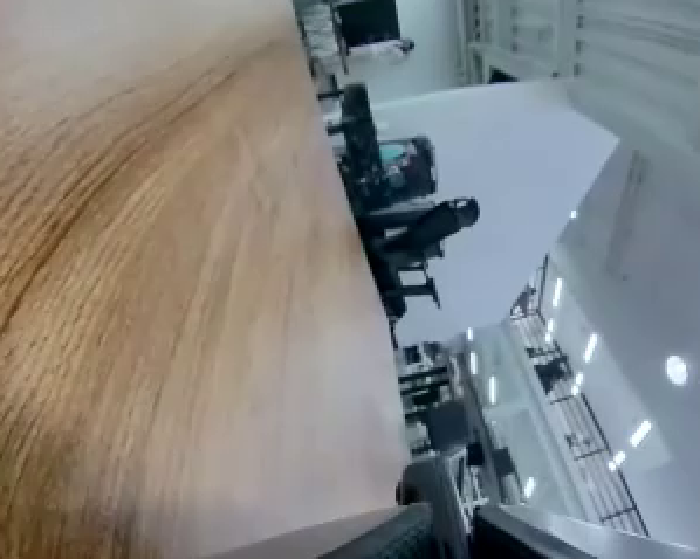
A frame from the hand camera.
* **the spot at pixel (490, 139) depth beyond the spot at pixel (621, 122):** 1.1 m
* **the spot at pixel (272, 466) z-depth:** 0.2 m
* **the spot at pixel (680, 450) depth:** 3.9 m
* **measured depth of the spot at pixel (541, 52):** 3.3 m
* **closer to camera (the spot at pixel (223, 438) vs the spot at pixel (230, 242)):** the spot at pixel (223, 438)
